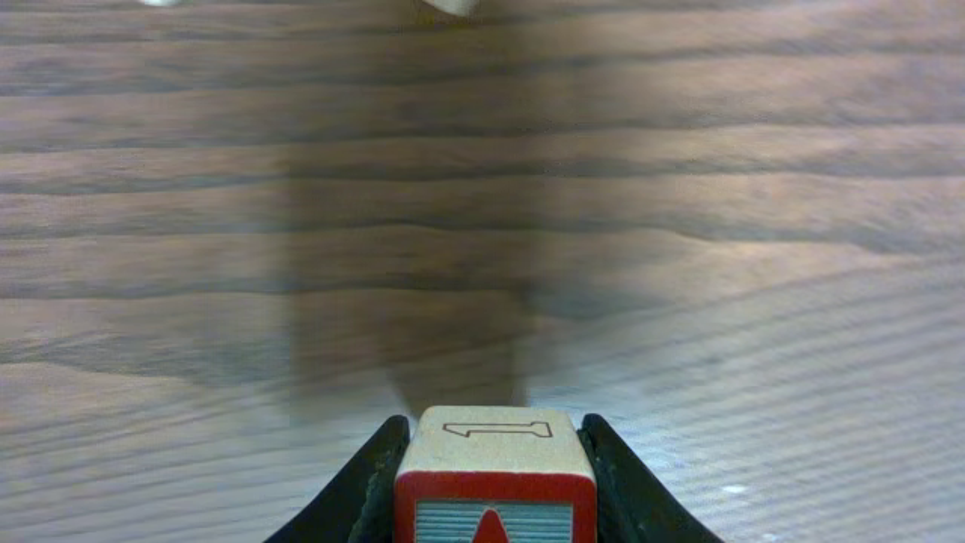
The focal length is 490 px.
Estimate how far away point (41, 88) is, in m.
0.11
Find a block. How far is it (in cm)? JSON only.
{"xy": [493, 480], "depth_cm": 7.1}
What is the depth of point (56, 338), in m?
0.11
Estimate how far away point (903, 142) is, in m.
0.13
